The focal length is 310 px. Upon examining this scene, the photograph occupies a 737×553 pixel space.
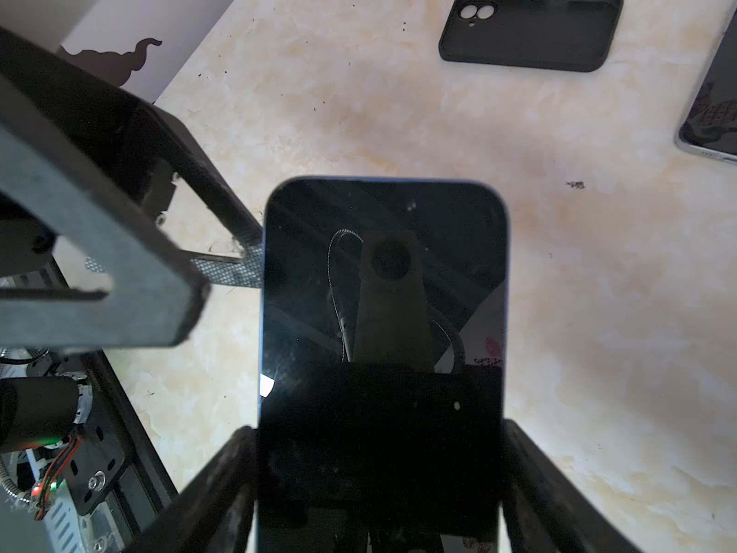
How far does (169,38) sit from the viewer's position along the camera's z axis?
0.479 meters

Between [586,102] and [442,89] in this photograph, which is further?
[442,89]

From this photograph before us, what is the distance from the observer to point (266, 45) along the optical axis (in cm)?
40.1

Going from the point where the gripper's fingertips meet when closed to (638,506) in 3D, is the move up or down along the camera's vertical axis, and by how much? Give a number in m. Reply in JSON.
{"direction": "down", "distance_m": 0.083}

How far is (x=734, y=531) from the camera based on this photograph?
173 millimetres

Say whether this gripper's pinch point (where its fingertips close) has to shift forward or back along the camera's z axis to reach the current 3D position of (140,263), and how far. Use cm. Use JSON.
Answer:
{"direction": "back", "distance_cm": 3.6}

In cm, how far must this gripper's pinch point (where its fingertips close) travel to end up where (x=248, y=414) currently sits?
23.2

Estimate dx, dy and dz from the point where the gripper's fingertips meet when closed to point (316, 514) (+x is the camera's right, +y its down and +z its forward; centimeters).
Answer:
(-1.6, 1.7, -0.5)

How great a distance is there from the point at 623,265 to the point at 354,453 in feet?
0.763

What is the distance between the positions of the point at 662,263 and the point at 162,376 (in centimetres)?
44.7

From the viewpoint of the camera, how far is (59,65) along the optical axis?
0.298ft

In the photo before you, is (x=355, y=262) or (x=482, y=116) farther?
(x=482, y=116)

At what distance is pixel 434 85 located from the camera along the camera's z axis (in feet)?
0.987

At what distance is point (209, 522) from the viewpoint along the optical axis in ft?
0.231

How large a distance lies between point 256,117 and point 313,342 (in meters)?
0.369

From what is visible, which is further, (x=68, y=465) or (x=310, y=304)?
(x=68, y=465)

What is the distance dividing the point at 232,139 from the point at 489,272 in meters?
0.390

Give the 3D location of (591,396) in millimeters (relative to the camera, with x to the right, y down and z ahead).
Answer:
(150, 75, 207)

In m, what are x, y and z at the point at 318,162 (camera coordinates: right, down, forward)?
(-0.052, -0.114, 0.327)

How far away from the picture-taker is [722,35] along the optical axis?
8.95 inches

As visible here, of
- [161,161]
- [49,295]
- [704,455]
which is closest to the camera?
[49,295]

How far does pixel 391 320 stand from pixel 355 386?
0.067 feet

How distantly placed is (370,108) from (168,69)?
40.2 centimetres

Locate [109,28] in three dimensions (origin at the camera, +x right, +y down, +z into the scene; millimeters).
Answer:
(-363, -326, 428)

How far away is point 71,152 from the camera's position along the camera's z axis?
6.1cm

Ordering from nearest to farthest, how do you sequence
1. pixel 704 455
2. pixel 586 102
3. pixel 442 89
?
pixel 704 455 → pixel 586 102 → pixel 442 89

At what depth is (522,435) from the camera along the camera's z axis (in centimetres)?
8.3
